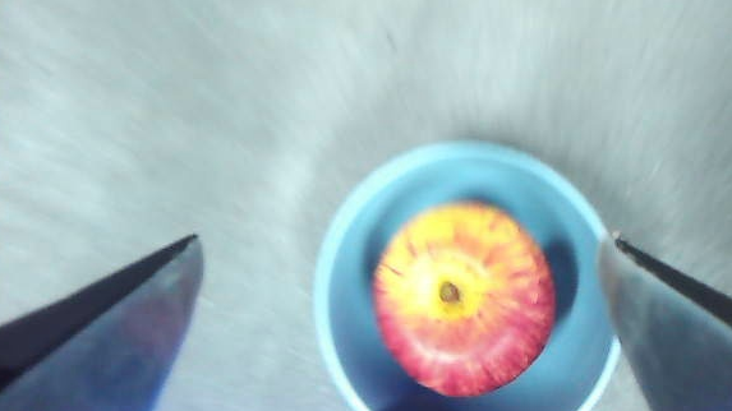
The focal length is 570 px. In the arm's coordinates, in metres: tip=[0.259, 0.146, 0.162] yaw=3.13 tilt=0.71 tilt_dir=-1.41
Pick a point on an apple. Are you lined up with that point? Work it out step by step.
Apple: pixel (464, 292)
Where the gripper would land if lowered straight down: (439, 283)
Gap right in the picture ~ 0.009 m
Gap up in the picture ~ -0.004 m
Picture right, in the arm's axes = (cos(yaw), sin(yaw)) = (cos(3.13), sin(3.13)) = (-1.000, 0.012)
Picture up, in the arm's axes = (-sin(yaw), cos(yaw)) = (-0.012, -1.000)
Move = gap right * picture right + gap up * picture up = 0.009 * (-1.000, 0.012) + (-0.004) * (-0.012, -1.000) = (-0.009, 0.004) m
Goal = tip + move = (0.259, 0.146) + (-0.009, 0.004) = (0.250, 0.150) m
Distance to move = sqrt((-0.009)**2 + 0.004**2) = 0.010 m
Lined up (within 0.02 m)? 0.010 < 0.02, so yes
